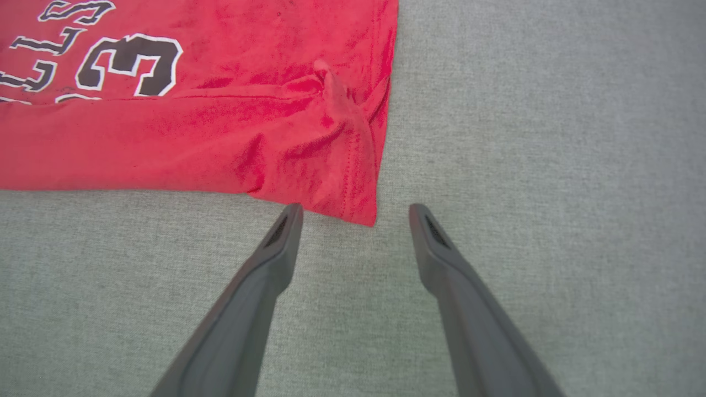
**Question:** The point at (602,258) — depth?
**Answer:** about 5.8 inches

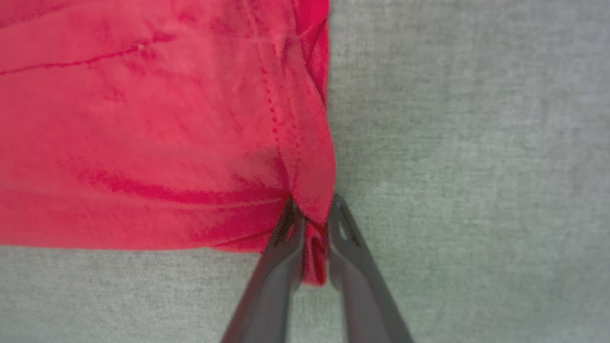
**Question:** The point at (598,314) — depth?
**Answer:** about 4.0 inches

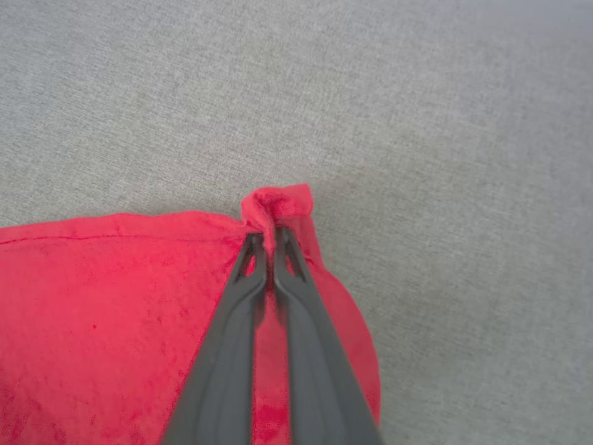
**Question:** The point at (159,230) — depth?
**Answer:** about 6.1 inches

